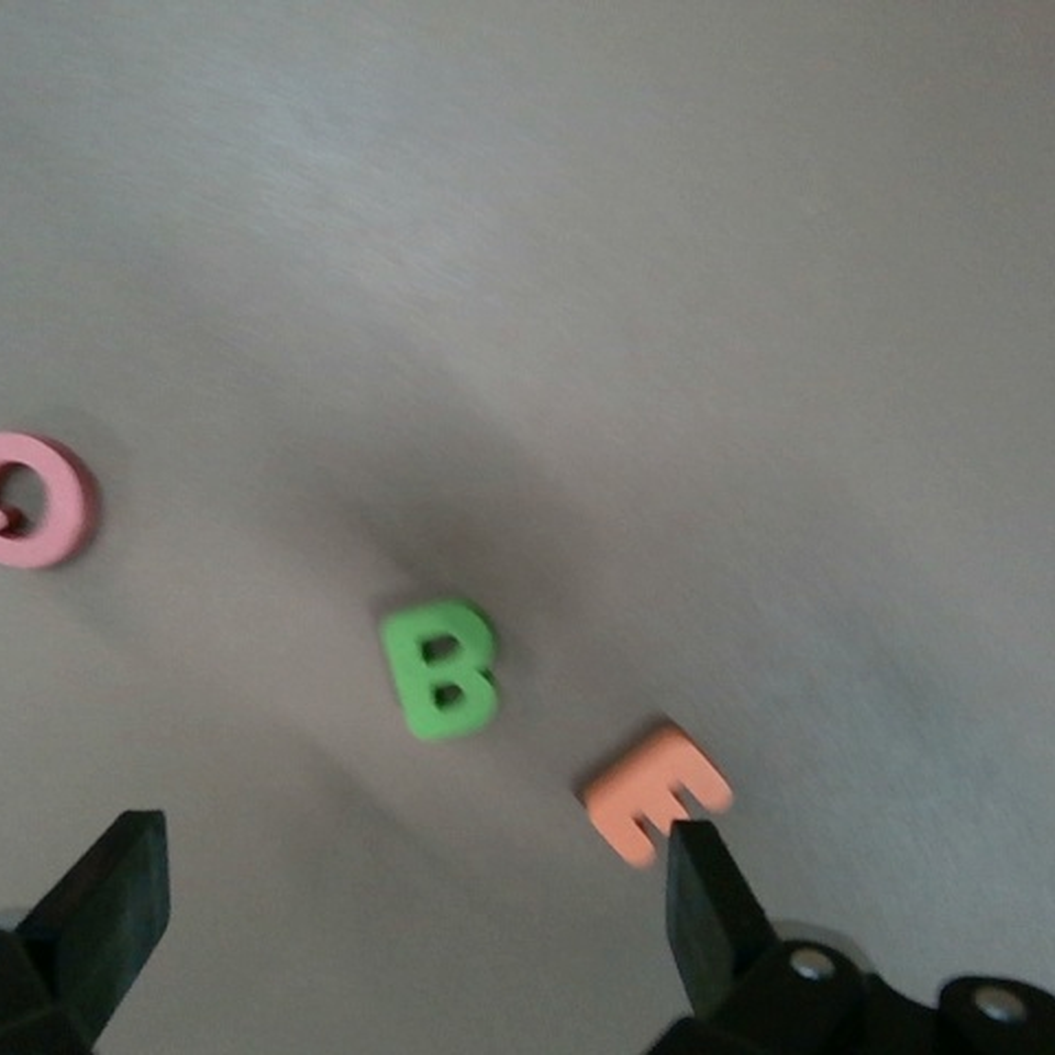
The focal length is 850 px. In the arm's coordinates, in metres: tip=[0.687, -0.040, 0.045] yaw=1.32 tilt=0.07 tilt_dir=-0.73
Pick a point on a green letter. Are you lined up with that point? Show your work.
Green letter: at (438, 647)
Going straight down, the gripper lands at: (437, 758)
Error right in the picture ≈ 0.001 m
Error up in the picture ≈ 0.029 m
Picture right, in the arm's axes = (cos(yaw), sin(yaw)) = (cos(1.32), sin(1.32)) = (0.248, 0.969)
Picture up, in the arm's axes = (-sin(yaw), cos(yaw)) = (-0.969, 0.248)
Move = error right · picture right + error up · picture up = 0.001 · (0.248, 0.969) + 0.029 · (-0.969, 0.248) = (-0.028, 0.008) m
Goal = tip + move = (0.687, -0.040) + (-0.028, 0.008) = (0.659, -0.032) m
Distance to move = √((-0.028)² + 0.008²) = 0.029 m
Lined up (within 0.02 m)? 0.029 ≥ 0.02, so no
